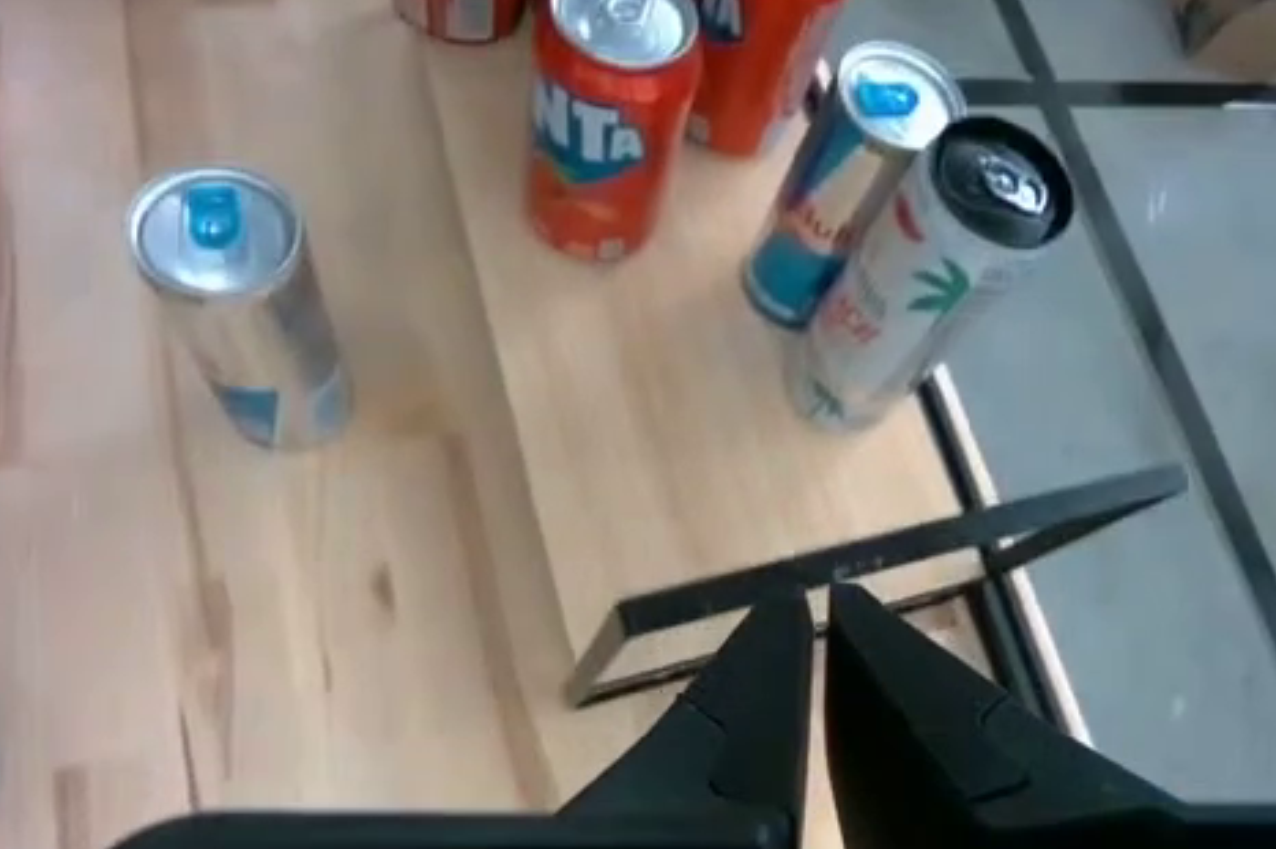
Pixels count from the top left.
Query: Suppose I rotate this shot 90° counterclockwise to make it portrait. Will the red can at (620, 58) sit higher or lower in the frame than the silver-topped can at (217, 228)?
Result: higher
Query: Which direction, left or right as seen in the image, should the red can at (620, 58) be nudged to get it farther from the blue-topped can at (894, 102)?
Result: left
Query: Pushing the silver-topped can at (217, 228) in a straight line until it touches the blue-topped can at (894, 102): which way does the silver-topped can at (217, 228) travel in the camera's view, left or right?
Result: right
